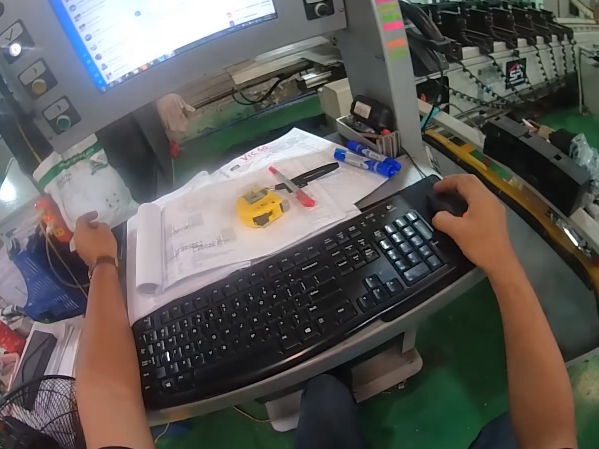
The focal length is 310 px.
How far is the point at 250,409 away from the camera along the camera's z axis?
4.090ft

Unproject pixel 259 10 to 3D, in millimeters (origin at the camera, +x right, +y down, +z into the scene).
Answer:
(-58, -368, 435)

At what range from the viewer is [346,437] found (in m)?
0.53

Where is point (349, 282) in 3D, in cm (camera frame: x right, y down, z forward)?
(6.2, 7.1, 37.5)

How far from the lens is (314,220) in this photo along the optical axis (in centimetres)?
45.0

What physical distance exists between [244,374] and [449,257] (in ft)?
0.95

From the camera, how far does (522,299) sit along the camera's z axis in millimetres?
282

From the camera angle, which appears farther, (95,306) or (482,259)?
(95,306)

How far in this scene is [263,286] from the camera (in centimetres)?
39.1

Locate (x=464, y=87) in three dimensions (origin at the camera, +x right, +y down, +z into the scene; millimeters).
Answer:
(1291, -1007, 1936)

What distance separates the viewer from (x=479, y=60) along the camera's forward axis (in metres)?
1.83

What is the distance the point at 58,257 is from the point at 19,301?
0.33 m

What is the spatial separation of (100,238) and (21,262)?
54.5 cm

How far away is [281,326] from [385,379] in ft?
3.26

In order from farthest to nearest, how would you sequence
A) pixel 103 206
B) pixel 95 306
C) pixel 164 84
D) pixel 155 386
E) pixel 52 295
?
pixel 52 295, pixel 103 206, pixel 164 84, pixel 95 306, pixel 155 386

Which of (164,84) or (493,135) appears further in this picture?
(493,135)

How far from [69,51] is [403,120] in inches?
24.00

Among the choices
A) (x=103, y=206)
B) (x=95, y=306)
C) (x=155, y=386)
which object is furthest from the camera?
(x=103, y=206)

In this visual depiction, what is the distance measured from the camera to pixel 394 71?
1.625 feet

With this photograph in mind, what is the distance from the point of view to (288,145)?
657mm

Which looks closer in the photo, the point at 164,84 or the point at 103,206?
the point at 164,84

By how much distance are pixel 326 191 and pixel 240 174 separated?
0.636 ft

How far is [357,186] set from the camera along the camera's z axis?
502 millimetres
